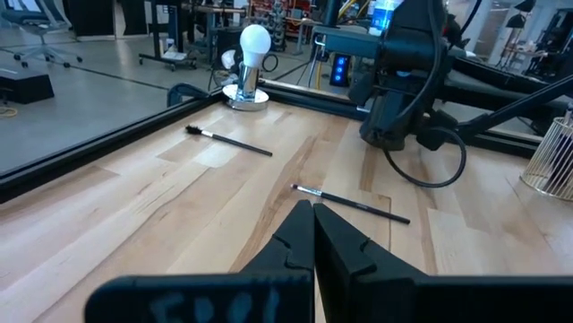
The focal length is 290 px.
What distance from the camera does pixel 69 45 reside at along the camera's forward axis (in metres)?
4.34

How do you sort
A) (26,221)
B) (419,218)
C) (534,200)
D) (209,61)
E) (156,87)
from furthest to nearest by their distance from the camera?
(209,61)
(156,87)
(534,200)
(419,218)
(26,221)

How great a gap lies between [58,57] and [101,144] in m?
4.27

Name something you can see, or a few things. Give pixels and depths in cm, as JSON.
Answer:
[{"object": "mid-table brush", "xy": [348, 202], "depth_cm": 34.5}]

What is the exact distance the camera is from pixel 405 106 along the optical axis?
1.238 ft

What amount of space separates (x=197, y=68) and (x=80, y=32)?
5.738 ft

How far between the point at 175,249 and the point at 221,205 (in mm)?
74

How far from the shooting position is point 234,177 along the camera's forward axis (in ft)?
1.20

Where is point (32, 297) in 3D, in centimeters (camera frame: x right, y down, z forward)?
(-17.8, 9.2, 19.9)

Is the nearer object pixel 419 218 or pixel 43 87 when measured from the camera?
pixel 419 218

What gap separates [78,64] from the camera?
3628mm

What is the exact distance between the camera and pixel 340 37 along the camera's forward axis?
35.39 inches

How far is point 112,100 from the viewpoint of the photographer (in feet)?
9.00

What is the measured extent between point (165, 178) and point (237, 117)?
0.23 metres

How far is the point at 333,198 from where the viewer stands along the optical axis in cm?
34.7

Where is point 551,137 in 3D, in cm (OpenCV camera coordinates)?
(38.6, -3.9, 42.1)

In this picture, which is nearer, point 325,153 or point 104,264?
point 104,264

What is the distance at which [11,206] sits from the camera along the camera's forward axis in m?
0.27
